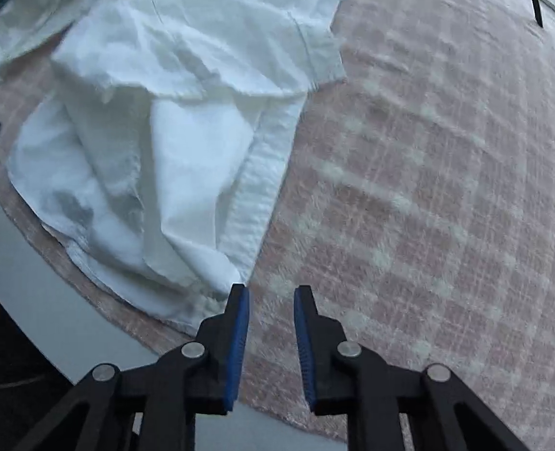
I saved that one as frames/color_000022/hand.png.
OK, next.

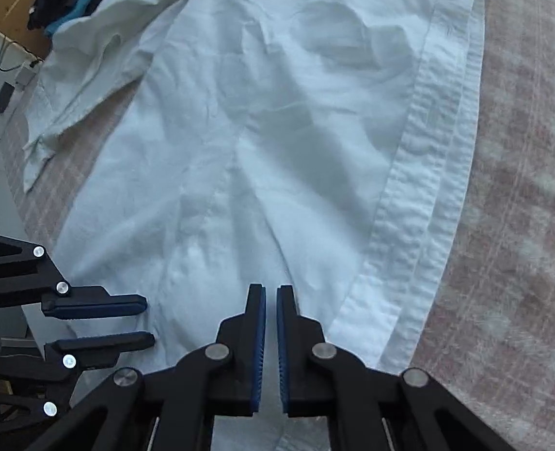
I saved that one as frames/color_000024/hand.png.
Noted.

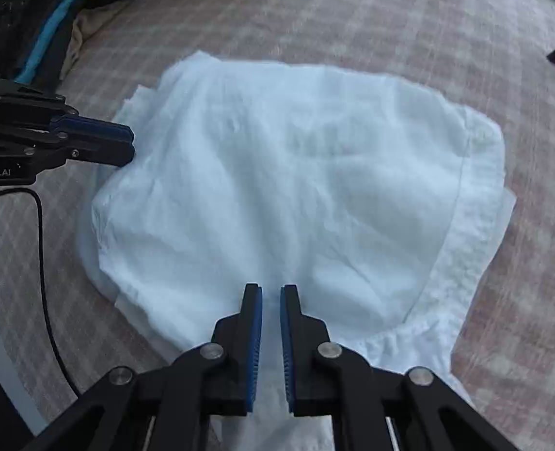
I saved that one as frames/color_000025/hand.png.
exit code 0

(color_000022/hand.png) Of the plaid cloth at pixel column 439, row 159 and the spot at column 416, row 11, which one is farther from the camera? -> spot at column 416, row 11
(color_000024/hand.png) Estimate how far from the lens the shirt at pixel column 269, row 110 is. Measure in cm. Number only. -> 15.8
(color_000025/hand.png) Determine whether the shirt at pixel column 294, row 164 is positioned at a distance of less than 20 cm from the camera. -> yes
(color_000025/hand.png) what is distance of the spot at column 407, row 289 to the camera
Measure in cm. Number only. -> 10.8
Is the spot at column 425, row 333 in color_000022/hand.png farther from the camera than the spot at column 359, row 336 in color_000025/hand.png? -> yes
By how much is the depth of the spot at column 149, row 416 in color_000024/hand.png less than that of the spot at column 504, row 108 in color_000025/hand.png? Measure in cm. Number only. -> 9.7
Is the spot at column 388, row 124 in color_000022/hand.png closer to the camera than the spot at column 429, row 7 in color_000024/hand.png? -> no
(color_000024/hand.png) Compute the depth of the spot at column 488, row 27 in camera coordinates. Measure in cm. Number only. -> 13.5
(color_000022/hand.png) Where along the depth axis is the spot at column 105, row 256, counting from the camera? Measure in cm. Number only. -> 17.5
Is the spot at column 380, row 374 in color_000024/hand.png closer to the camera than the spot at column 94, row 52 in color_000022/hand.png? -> yes
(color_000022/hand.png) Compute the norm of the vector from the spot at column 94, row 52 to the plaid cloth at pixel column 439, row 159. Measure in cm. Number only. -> 26.5
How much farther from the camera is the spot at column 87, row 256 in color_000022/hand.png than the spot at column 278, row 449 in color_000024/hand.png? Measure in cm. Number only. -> 5.2
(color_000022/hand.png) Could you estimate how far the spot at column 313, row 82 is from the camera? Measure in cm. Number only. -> 20.5
